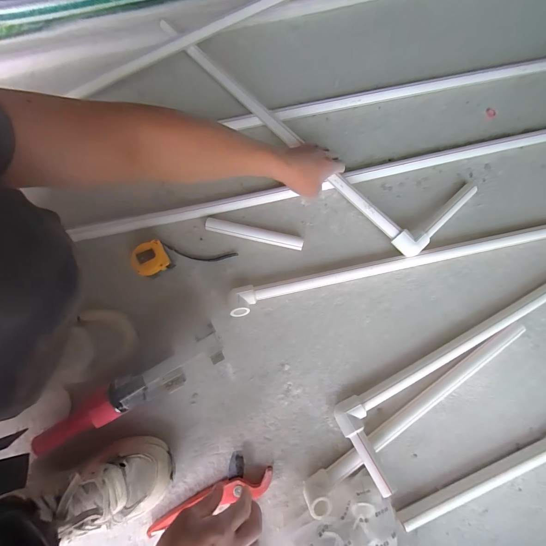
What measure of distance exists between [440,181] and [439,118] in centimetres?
15.9

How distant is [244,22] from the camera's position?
66.4 centimetres

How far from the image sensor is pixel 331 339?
52.5cm

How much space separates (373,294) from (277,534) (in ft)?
1.42

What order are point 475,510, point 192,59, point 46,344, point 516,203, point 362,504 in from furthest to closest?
point 192,59 → point 516,203 → point 475,510 → point 362,504 → point 46,344

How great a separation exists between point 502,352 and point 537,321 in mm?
93

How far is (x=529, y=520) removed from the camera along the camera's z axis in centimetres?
46.7

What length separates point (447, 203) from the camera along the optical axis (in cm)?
56.5

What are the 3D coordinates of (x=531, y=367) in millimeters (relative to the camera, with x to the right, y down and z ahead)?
(478, 175, 518)

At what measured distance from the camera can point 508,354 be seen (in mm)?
522

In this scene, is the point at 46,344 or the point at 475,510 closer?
the point at 46,344

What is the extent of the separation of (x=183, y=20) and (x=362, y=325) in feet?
2.76

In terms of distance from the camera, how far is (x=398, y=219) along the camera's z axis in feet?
1.85

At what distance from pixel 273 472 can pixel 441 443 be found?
297 millimetres

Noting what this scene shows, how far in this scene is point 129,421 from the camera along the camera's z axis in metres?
0.48

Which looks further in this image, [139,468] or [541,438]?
[541,438]

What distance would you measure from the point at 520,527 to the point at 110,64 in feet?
4.13

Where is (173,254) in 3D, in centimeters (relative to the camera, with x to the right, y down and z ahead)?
(-19.6, -3.6, 55.4)

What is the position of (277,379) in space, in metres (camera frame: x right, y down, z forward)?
(0.008, 0.195, 0.511)

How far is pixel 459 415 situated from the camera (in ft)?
1.63

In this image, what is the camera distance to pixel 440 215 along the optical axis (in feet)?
1.78

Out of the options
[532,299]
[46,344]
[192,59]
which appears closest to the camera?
[46,344]

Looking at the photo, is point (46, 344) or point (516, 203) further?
point (516, 203)
